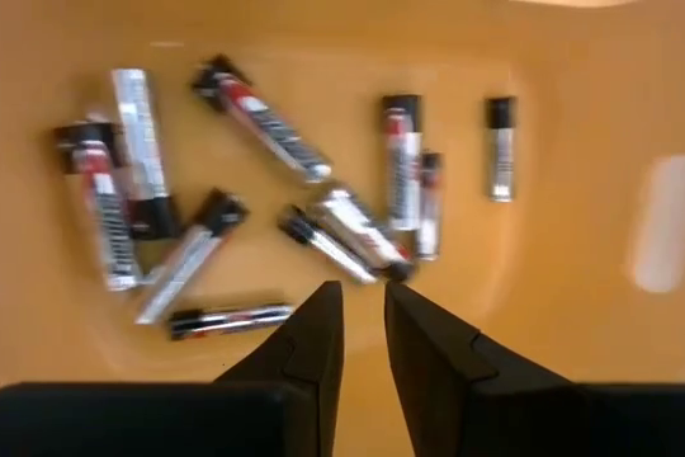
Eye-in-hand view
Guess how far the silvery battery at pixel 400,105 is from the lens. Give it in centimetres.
15.2 centimetres
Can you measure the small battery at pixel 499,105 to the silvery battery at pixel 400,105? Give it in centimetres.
4.9 centimetres
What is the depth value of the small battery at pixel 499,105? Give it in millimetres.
170 millimetres
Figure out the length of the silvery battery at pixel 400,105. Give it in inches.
2.0 inches
